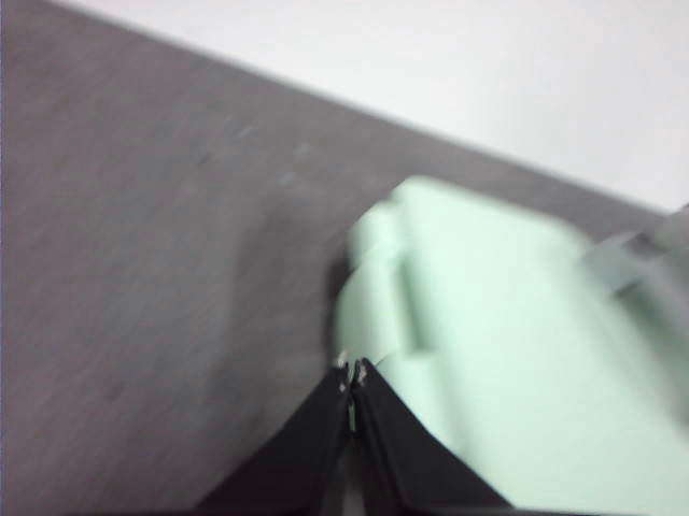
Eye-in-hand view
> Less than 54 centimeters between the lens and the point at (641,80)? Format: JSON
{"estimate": false}
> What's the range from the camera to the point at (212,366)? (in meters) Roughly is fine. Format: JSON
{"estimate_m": 0.28}
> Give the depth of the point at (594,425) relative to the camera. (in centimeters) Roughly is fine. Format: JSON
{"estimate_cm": 22}
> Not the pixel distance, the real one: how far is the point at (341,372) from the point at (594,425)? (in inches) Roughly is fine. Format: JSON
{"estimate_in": 7}
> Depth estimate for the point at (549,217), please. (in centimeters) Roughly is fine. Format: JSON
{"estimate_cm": 67}
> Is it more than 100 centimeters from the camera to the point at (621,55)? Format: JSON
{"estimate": false}
